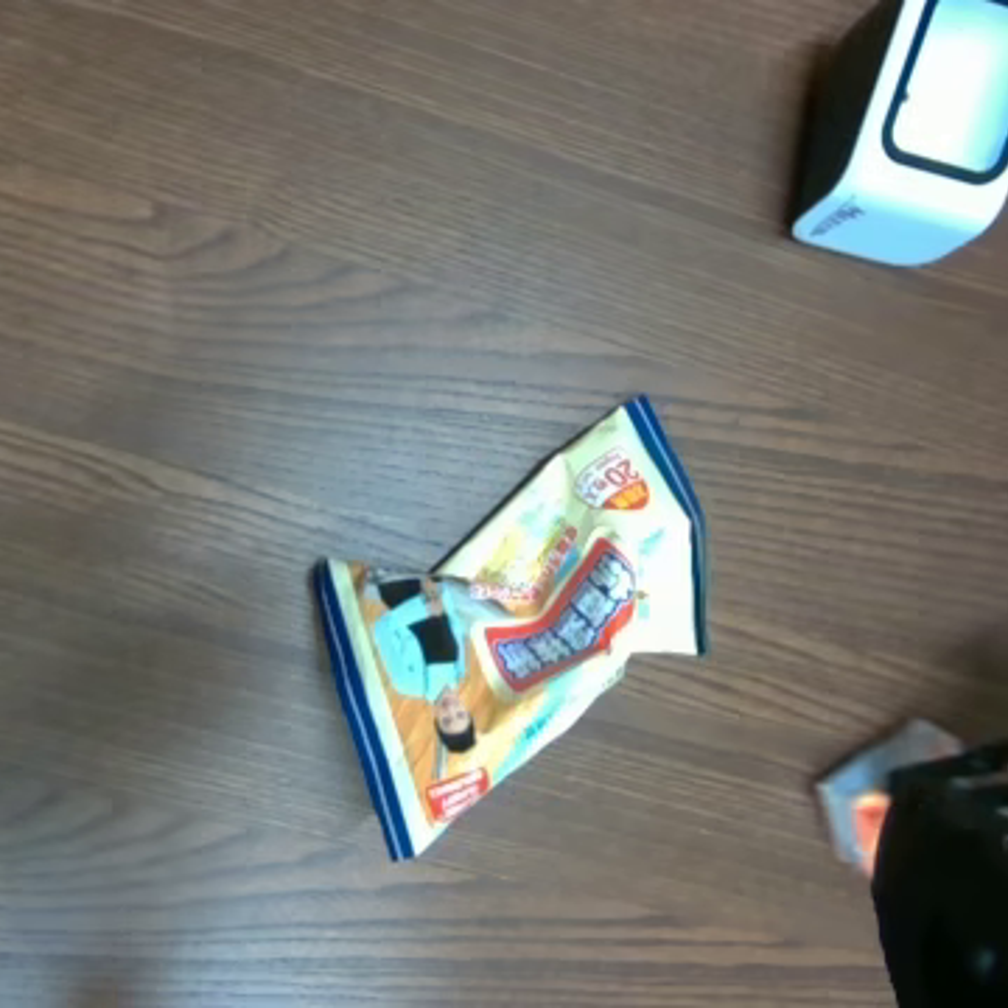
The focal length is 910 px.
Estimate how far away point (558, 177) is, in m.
0.481
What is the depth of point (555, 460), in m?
0.469
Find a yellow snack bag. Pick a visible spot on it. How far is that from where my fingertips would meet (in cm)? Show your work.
Where the fingertips would meet: at (376, 828), depth ≈ 9.5 cm
Yellow snack bag: at (483, 645), depth ≈ 41.6 cm
Ahead = object depth - fingertip depth = 41.6 - 9.5 = 32.1 cm
Right of the fingertips ≈ 4.6 cm
Down from the fingertips ≈ 2.9 cm
Total distance = √(ahead² + right² + down²) = √(32.1² + 4.6² + 2.9²) = 32.6 cm
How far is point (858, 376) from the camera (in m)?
0.507
